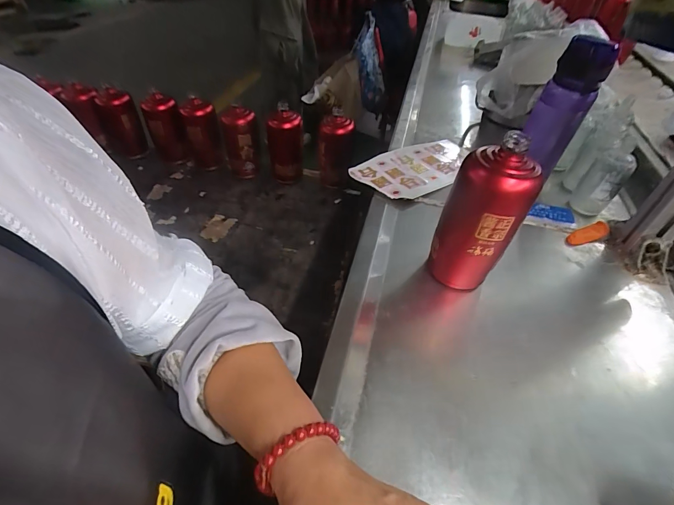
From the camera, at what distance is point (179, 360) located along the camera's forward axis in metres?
0.285

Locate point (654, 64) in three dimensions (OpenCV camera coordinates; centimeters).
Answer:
(99.6, -59.1, 110.5)

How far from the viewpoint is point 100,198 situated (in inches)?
8.72

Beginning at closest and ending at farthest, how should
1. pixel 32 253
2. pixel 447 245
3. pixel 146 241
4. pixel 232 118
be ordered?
pixel 32 253, pixel 146 241, pixel 447 245, pixel 232 118

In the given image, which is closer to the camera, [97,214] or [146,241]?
[97,214]

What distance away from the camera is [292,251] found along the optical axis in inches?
28.49

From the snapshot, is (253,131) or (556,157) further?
(253,131)

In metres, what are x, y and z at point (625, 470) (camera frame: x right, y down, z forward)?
(0.255, 0.193, 0.312)

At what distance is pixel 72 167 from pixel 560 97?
0.610 meters

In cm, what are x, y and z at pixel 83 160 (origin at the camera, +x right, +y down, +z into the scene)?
(-15.2, -5.6, 21.2)

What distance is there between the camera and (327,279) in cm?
67.3

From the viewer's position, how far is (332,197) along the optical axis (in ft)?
2.812

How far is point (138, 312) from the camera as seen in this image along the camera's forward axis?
25.1 cm

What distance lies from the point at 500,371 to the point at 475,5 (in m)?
2.296

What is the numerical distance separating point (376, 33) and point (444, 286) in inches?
42.47

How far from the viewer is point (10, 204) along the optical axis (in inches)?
6.72

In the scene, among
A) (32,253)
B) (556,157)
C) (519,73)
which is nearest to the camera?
(32,253)

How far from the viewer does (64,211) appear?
0.628ft

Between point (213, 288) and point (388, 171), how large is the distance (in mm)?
385

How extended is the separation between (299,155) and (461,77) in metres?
0.696

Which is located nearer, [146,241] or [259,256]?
[146,241]

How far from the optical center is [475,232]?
37.8 cm

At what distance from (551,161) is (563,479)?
0.473m
